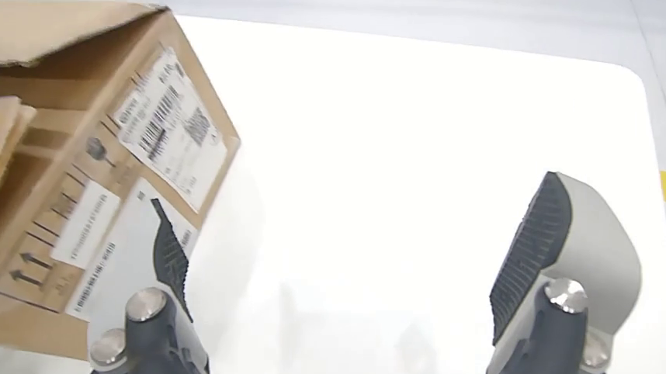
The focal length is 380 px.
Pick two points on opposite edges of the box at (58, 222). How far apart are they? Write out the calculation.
Physical size ≈ 22.6 cm
Endpoints: (58, 2), (58, 354)
Size in pixels = 354 - 2 = 352 px
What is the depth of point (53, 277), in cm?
21.5
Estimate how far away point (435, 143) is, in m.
0.389
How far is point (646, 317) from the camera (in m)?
0.287
